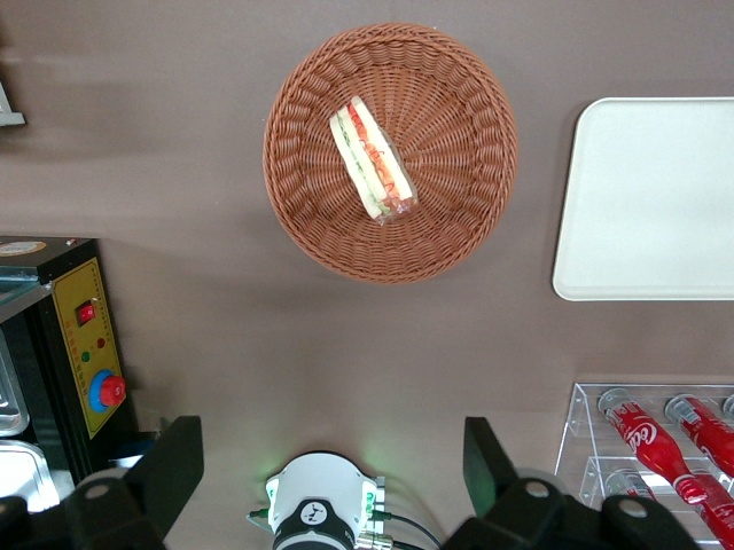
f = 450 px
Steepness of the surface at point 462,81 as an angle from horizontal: 65°
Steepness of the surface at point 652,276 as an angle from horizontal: 0°
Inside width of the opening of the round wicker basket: 27.3 cm
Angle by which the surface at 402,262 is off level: 55°
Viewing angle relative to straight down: 21°
